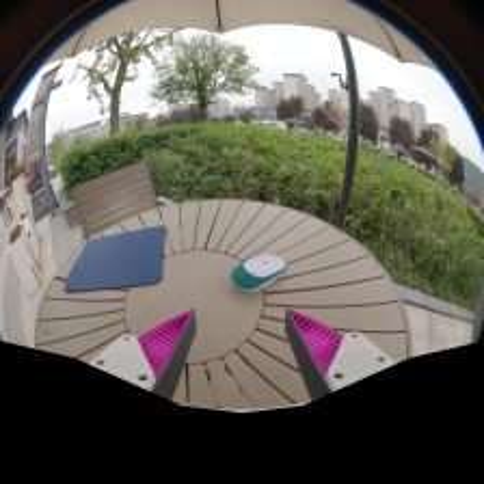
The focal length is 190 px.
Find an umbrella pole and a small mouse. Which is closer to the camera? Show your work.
Umbrella pole: pixel (351, 154), depth ≈ 63.1 cm
Small mouse: pixel (253, 275), depth ≈ 29.8 cm
Comparison: 29.8 < 63.1
Closer to the camera: small mouse
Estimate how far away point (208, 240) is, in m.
0.426
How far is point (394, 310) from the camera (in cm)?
23.7
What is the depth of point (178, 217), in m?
0.521
